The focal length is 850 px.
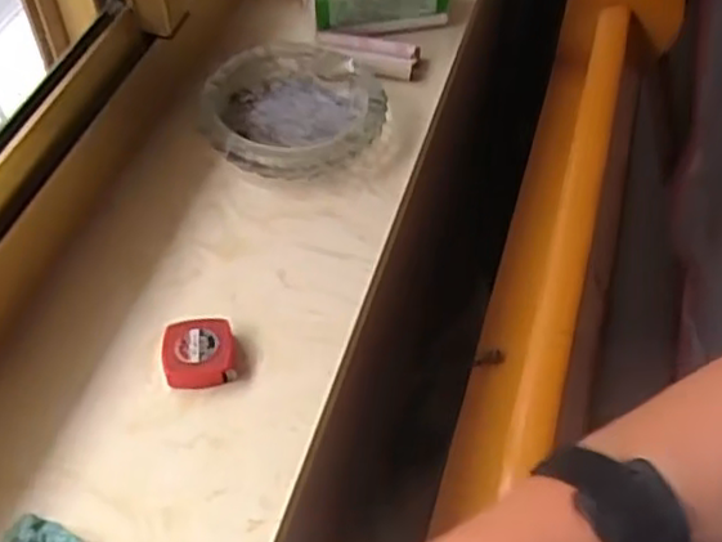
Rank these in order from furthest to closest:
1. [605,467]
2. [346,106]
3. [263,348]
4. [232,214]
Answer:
[346,106] → [232,214] → [263,348] → [605,467]

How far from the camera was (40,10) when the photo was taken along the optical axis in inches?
26.60

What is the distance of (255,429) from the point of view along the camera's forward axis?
0.548 m

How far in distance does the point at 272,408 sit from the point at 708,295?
3.084 ft

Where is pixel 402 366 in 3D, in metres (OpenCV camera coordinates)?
(0.059, 0.136, 1.211)

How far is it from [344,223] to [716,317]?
844 millimetres

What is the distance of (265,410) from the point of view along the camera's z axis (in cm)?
55.6

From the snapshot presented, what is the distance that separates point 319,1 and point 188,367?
41.2 centimetres

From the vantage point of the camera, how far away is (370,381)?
1187mm

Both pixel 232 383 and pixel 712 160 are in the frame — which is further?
pixel 712 160

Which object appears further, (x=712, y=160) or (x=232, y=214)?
(x=712, y=160)

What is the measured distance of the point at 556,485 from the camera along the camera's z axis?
1.135 ft

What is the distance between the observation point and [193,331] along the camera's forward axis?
1.866 feet

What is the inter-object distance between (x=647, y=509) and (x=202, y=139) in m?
0.491

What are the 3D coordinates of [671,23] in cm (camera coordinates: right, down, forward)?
(39.2, -31.2, 107.3)

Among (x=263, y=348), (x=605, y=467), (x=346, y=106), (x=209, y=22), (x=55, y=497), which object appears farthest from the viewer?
(x=209, y=22)

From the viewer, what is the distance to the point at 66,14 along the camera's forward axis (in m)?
0.683

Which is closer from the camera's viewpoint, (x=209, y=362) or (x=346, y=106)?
(x=209, y=362)

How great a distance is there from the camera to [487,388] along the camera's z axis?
0.719 m

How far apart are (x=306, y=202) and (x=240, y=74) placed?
0.502ft

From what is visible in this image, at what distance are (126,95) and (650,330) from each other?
861 mm

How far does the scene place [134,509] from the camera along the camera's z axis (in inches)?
20.24

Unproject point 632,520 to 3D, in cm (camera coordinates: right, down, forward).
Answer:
(10.6, 9.8, 32.9)
